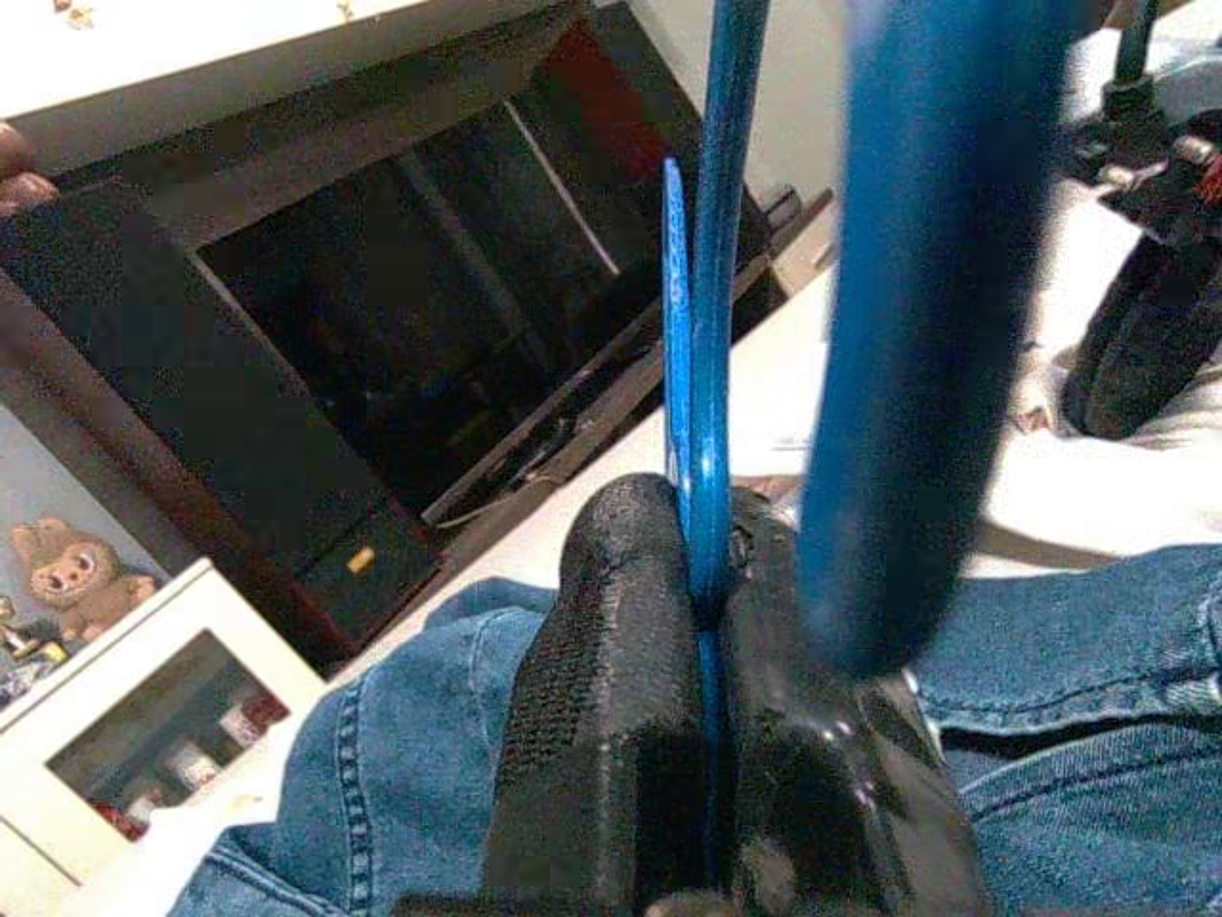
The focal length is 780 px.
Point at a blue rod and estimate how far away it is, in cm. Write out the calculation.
Location: (957, 81)
Edge pixels: (835, 315), (1016, 348)
Apparent size = sqrt((1016 - 835)**2 + (348 - 315)**2) = 184 px
True size ~ 1.3 cm
Distance = focal length * true size / apparent size = 780 * 1.3 / 184 = 5.5 cm
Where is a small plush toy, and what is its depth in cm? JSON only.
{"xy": [73, 568], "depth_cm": 132.4}
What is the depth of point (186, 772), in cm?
114.9
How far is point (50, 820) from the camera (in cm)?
100.0
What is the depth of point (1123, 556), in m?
0.203
